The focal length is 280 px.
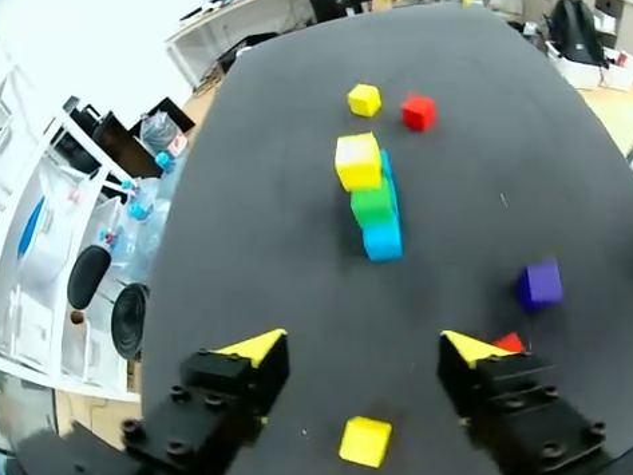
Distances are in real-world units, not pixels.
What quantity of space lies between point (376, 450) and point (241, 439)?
14.8cm

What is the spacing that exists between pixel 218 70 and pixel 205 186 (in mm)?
3015

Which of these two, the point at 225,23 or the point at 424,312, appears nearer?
the point at 424,312

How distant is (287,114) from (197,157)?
0.18 meters

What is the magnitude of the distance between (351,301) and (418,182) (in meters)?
0.14

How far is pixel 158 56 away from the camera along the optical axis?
6.399 feet

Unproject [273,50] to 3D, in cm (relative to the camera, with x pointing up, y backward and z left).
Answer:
(46.7, -59.4, 12.7)

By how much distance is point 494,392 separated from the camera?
0.186 ft

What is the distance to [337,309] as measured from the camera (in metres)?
0.25

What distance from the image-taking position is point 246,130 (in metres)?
0.44

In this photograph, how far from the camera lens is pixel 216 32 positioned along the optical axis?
2.55m

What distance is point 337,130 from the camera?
0.36 m

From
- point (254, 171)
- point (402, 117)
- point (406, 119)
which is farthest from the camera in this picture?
point (254, 171)

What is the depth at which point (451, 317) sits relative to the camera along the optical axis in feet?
0.70

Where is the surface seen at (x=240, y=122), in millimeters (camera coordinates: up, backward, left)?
(202, -462, 142)

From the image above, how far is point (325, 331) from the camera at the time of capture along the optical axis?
0.25 meters

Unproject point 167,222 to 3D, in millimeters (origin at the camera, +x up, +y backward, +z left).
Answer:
(21, -407, 239)

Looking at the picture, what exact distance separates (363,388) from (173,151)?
7.010ft

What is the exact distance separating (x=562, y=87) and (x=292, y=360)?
1.759 ft

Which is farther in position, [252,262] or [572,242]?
[252,262]

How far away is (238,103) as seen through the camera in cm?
50.2

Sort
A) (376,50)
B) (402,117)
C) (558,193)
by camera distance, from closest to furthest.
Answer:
(558,193)
(402,117)
(376,50)

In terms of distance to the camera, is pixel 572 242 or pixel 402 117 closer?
pixel 572 242
